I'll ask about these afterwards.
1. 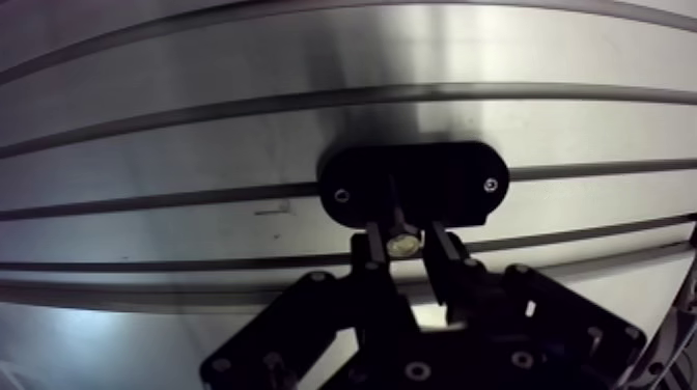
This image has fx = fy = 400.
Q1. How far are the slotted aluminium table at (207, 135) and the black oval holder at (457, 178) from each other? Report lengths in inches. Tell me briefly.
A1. Approximately 5.3 in.

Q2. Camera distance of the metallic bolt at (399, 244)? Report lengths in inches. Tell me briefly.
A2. 7.0 in, roughly.

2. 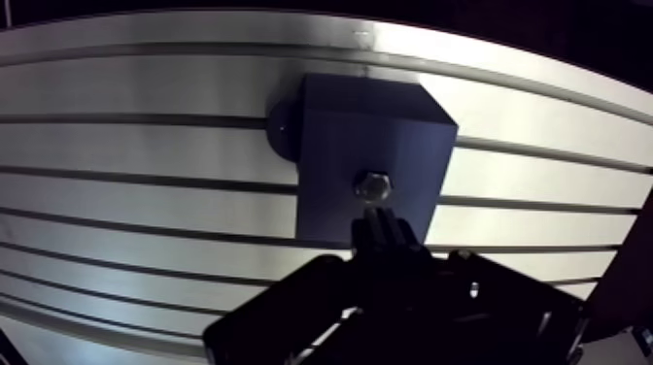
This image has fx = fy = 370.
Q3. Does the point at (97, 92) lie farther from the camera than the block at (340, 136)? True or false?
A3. True

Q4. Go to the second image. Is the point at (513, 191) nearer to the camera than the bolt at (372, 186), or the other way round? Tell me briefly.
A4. The bolt at (372, 186).

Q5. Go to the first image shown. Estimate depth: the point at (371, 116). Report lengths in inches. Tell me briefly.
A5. Roughly 7.8 in.

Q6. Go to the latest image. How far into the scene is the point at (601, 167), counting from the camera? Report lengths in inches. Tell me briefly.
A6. Estimated at 10.2 in.

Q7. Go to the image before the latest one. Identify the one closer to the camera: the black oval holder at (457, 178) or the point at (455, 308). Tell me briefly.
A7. The nearer one is the point at (455, 308).

